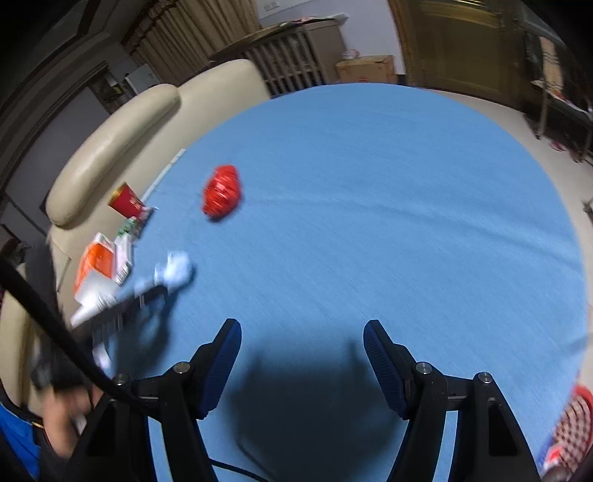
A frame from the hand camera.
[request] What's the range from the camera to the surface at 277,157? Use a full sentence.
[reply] Relative to the camera, the surface at 277,157 sits at a depth of 32.1 cm.
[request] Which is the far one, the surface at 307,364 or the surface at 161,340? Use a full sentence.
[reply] Between the surface at 161,340 and the surface at 307,364, the one that lies farther from the camera is the surface at 161,340.
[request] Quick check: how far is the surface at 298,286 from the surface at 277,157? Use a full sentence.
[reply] The distance from the surface at 298,286 to the surface at 277,157 is 22.1 cm.
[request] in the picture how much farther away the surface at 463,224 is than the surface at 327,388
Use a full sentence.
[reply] The surface at 463,224 sits deeper in the scene than the surface at 327,388, by 2.3 cm.
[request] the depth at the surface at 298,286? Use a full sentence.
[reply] The depth of the surface at 298,286 is 19.6 cm.
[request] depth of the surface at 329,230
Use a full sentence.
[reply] The z-distance from the camera to the surface at 329,230 is 21.5 cm.
